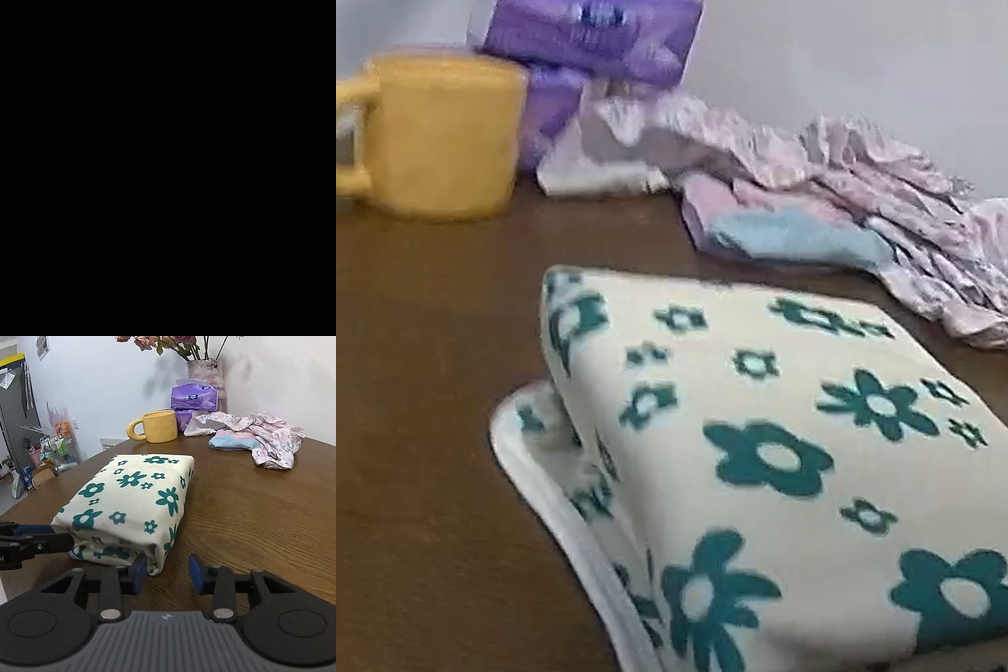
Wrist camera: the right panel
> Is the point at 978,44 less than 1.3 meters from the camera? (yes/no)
yes
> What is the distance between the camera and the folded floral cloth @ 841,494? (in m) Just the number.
0.185
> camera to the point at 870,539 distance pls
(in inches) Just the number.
6.9
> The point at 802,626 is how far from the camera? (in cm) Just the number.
15.0
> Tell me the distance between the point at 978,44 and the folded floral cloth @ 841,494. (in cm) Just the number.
69.0
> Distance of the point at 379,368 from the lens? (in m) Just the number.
0.330
